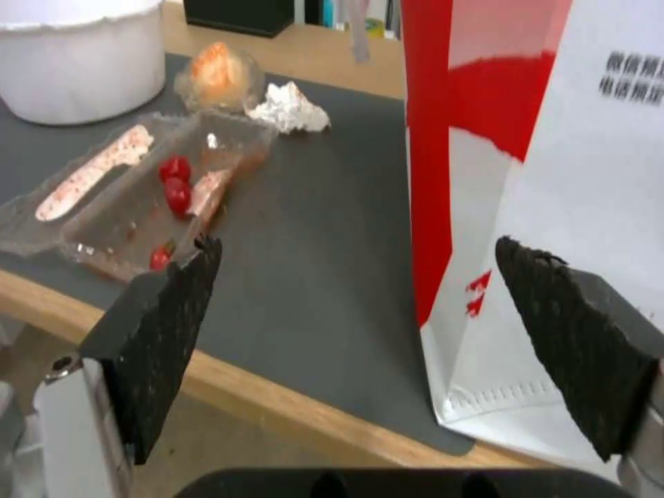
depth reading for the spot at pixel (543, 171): 0.14 meters
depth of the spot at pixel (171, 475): 0.85 meters
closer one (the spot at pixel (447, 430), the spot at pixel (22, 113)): The spot at pixel (447, 430)
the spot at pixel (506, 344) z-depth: 0.18 meters
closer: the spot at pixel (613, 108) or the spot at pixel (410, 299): The spot at pixel (613, 108)
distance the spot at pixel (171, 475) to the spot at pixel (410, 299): 0.86 meters
